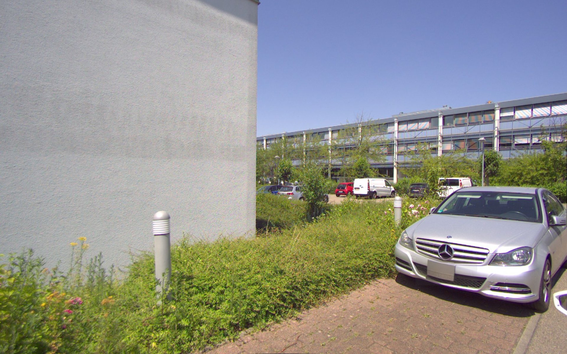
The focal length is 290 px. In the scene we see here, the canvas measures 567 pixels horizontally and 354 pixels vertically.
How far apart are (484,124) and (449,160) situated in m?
6.72

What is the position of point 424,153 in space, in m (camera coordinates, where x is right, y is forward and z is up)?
(15.82, 33.23, 2.79)

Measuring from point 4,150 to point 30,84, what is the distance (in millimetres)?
1207

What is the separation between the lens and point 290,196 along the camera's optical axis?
18.5 metres

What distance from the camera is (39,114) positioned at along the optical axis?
529 cm

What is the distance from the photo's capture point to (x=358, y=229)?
602cm

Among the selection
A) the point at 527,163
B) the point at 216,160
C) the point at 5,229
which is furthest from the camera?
the point at 527,163

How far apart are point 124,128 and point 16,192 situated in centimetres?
210

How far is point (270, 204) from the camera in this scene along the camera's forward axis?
1768cm

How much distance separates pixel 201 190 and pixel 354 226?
3.86 metres

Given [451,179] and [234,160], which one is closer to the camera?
[234,160]

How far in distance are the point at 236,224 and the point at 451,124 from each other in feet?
122

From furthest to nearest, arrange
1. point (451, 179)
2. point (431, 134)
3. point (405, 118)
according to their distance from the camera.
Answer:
point (405, 118) > point (431, 134) > point (451, 179)

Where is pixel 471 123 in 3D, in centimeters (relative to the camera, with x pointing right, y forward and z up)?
(2257, 3534, 654)

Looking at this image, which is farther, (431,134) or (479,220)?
(431,134)

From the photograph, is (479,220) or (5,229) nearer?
(479,220)

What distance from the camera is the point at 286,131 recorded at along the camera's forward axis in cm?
5835

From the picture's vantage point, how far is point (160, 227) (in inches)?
262

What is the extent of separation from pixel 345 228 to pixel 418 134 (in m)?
37.8

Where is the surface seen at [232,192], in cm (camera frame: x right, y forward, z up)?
(-145, 792, -36)

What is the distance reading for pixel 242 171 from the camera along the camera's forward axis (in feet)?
26.7

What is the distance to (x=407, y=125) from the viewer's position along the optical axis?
41.1m

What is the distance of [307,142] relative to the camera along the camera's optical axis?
54639 mm
